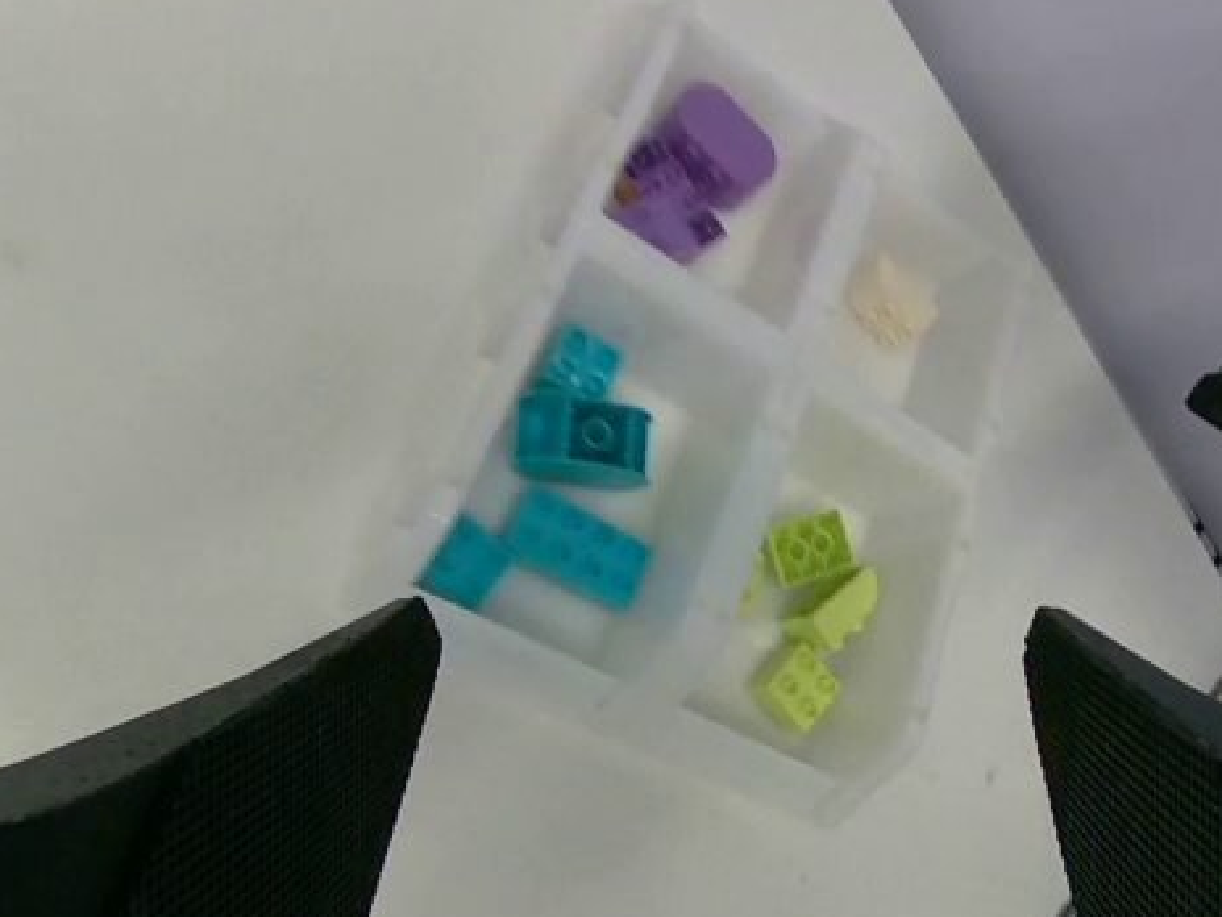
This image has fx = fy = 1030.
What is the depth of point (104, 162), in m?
0.412
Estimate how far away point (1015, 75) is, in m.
0.675
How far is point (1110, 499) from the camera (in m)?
0.694
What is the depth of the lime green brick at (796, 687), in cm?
52.9
